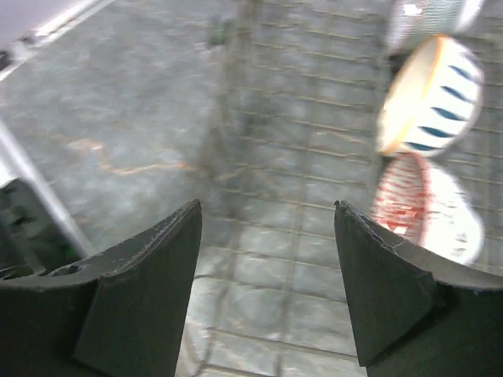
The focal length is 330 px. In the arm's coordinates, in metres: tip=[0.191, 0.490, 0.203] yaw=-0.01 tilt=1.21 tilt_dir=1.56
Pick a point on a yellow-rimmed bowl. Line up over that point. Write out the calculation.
Yellow-rimmed bowl: pixel (434, 98)
Where the gripper would land: (269, 250)
Error right in the picture ~ 0.123 m
Error up in the picture ~ 0.097 m
Picture right, in the arm's axes = (cos(yaw), sin(yaw)) = (cos(-0.01), sin(-0.01)) = (1.000, -0.010)
Picture up, in the arm's axes = (-sin(yaw), cos(yaw)) = (0.010, 1.000)
Move = error right * picture right + error up * picture up = 0.123 * (1.000, -0.010) + 0.097 * (0.010, 1.000) = (0.124, 0.096) m
New position = tip + move = (0.191, 0.490) + (0.124, 0.096) = (0.315, 0.586) m
Length of the move = sqrt(0.124**2 + 0.096**2) = 0.157 m
Lined up before moving (within 0.02 m)? 0.157 >= 0.02, so no
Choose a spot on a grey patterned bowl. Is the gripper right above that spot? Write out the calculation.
Grey patterned bowl: pixel (438, 1)
Where the gripper would land: (269, 250)
Error right in the picture ~ 0.142 m
Error up in the picture ~ 0.192 m
Picture right, in the arm's axes = (cos(yaw), sin(yaw)) = (cos(-0.01), sin(-0.01)) = (1.000, -0.010)
Picture up, in the arm's axes = (-sin(yaw), cos(yaw)) = (0.010, 1.000)
Move = error right * picture right + error up * picture up = 0.142 * (1.000, -0.010) + 0.192 * (0.010, 1.000) = (0.144, 0.191) m
New position = tip + move = (0.191, 0.490) + (0.144, 0.191) = (0.335, 0.681) m
Length of the move = sqrt(0.144**2 + 0.191**2) = 0.239 m
Lined up (within 0.02 m)? 0.239 >= 0.02, so no
